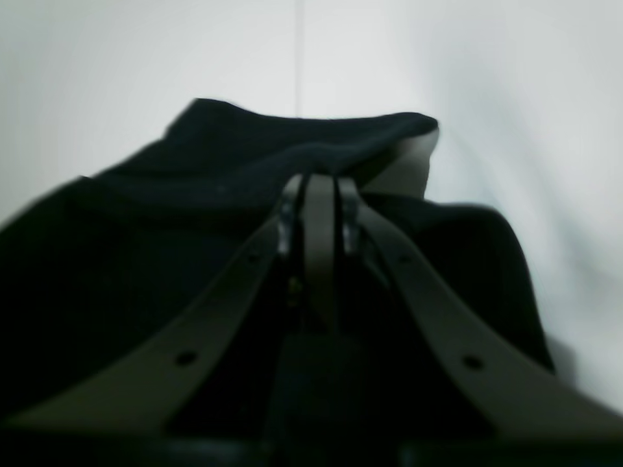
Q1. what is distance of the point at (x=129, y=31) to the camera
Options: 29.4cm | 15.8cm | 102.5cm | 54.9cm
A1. 29.4cm

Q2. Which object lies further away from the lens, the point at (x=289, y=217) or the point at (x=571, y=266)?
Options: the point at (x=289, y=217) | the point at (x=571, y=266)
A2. the point at (x=571, y=266)

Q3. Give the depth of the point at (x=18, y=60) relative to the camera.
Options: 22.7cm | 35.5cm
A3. 35.5cm

